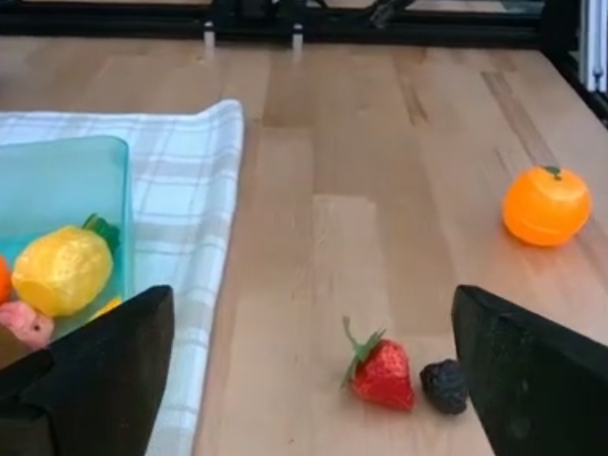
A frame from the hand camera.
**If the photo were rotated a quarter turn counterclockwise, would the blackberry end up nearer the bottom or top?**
top

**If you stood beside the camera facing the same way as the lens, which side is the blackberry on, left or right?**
right

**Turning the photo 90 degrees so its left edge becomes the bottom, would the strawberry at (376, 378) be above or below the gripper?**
above

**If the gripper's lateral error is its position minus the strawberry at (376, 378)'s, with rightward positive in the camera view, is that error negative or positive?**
negative

